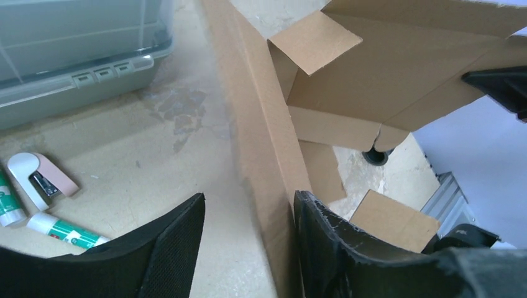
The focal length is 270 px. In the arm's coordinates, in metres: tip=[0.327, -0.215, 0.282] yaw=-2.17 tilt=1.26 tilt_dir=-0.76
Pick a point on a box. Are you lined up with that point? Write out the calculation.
Box: at (365, 67)
Where the gripper would land, going straight down: (253, 194)
Error right in the picture ≈ 0.159 m
Error up in the picture ≈ 0.178 m
Picture right, in the arm's axes = (cos(yaw), sin(yaw)) = (cos(-2.17), sin(-2.17)) = (-0.564, -0.826)
Picture up, in the arm's axes = (-sin(yaw), cos(yaw)) = (0.826, -0.564)
Move = error right × picture right + error up × picture up = 0.159 × (-0.564, -0.826) + 0.178 × (0.826, -0.564) = (0.057, -0.232) m
Target = tip + move = (0.327, -0.215) + (0.057, -0.232) = (0.384, -0.447) m
Distance to move = √(0.057² + (-0.232)²) = 0.239 m
Lined up (within 0.02 m)? 0.239 ≥ 0.02, so no
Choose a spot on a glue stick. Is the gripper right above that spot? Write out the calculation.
Glue stick: at (50, 226)
Where the gripper would land, going straight down: (253, 194)
Error right in the picture ≈ -0.137 m
Error up in the picture ≈ -0.003 m
Picture right, in the arm's axes = (cos(yaw), sin(yaw)) = (cos(-2.17), sin(-2.17)) = (-0.564, -0.826)
Picture up, in the arm's axes = (-sin(yaw), cos(yaw)) = (0.826, -0.564)
Move = error right × picture right + error up × picture up = -0.137 × (-0.564, -0.826) + (-0.003) × (0.826, -0.564) = (0.075, 0.115) m
Target = tip + move = (0.327, -0.215) + (0.075, 0.115) = (0.402, -0.100) m
Distance to move = √(0.075² + 0.115²) = 0.137 m
Lined up (within 0.02 m)? 0.137 ≥ 0.02, so no
